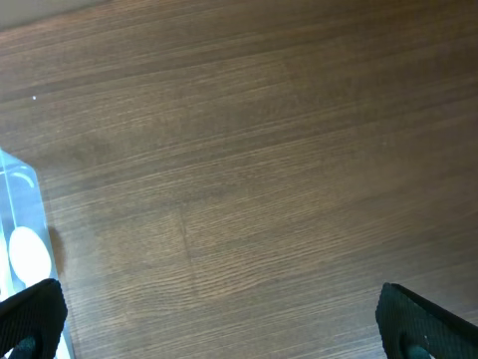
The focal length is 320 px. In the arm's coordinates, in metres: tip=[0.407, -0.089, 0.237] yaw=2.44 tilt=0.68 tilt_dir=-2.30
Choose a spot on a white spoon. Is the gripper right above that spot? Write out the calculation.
White spoon: at (29, 255)
Spot straight below the gripper: (214, 271)
Gap right in the image ≈ -0.188 m
Gap up in the image ≈ 0.013 m
Image right, in the arm's axes = (cos(yaw), sin(yaw)) = (cos(2.44), sin(2.44)) = (-0.764, 0.645)
Image up, in the arm's axes = (-sin(yaw), cos(yaw)) = (-0.645, -0.764)
Move = gap right × image right + gap up × image up = -0.188 × (-0.764, 0.645) + 0.013 × (-0.645, -0.764) = (0.135, -0.131) m
Goal = tip + move = (0.407, -0.089) + (0.135, -0.131) = (0.542, -0.220) m
Length of the move = √(0.135² + (-0.131)²) = 0.188 m
Lined up (within 0.02 m)? 0.188 ≥ 0.02, so no
